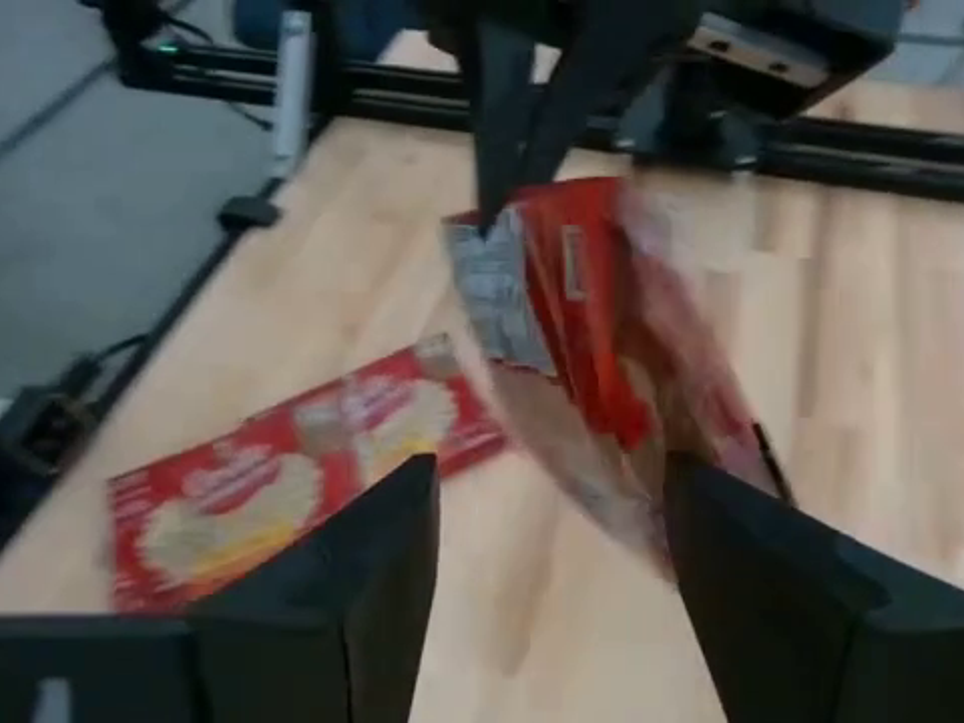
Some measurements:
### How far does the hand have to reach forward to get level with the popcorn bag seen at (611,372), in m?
Approximately 0.018 m.

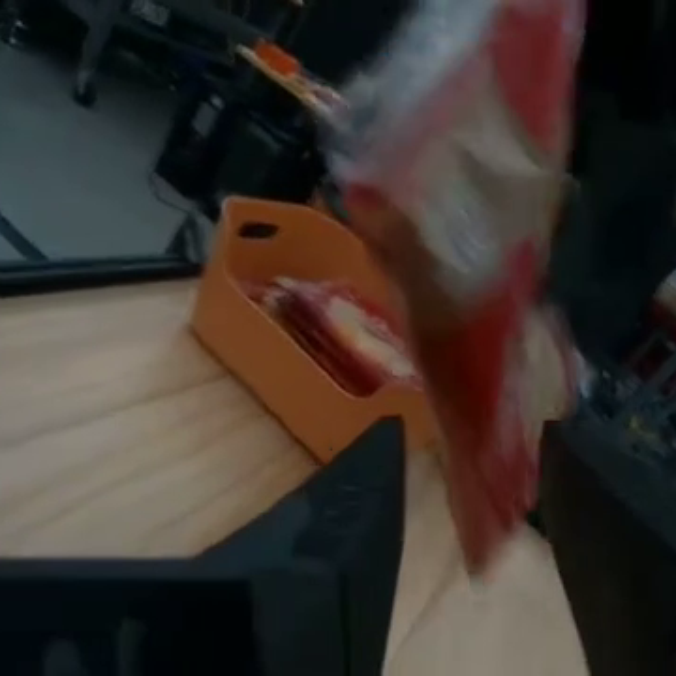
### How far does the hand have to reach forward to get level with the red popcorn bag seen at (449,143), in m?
Approximately 0.011 m.

